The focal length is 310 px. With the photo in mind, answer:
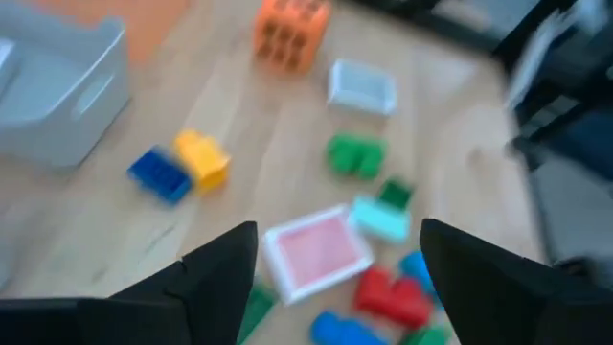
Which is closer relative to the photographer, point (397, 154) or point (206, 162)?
point (206, 162)

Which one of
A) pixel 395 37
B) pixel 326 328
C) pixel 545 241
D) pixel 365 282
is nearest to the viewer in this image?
pixel 326 328

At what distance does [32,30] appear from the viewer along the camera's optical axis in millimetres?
304

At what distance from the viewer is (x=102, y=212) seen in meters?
0.272

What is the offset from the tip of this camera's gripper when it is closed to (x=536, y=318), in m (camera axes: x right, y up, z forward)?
(0.033, -0.008, -0.052)

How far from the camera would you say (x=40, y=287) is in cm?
23.4

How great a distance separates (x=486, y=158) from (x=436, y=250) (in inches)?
16.39

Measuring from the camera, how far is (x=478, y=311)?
7.5 centimetres

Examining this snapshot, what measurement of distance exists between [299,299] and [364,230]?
0.332 feet

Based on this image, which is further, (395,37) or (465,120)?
(395,37)

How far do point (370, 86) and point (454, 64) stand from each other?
0.223 m

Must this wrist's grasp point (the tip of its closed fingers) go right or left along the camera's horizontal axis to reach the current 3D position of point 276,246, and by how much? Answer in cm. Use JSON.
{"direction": "left", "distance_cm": 4.0}

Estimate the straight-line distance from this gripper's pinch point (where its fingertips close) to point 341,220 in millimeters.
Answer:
207

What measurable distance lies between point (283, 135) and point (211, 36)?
179 millimetres

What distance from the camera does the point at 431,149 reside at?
42.5cm

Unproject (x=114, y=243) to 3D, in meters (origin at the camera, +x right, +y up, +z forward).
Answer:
(-0.166, -0.058, 0.262)

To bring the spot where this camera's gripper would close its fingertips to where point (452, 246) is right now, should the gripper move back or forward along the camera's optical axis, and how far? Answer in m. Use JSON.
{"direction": "back", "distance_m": 0.024}

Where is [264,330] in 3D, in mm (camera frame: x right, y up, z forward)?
(-37, -131, 261)

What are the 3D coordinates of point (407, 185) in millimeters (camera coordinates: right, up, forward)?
(121, -12, 382)

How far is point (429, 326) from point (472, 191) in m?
0.208

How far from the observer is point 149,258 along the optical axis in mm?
265

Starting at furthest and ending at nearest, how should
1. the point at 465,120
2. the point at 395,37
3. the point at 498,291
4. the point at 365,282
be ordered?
1. the point at 395,37
2. the point at 465,120
3. the point at 365,282
4. the point at 498,291

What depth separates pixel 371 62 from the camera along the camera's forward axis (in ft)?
1.580

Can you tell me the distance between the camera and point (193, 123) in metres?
0.343

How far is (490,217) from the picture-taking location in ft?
1.290

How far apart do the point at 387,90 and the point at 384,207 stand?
0.585ft

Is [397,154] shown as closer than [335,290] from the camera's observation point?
No
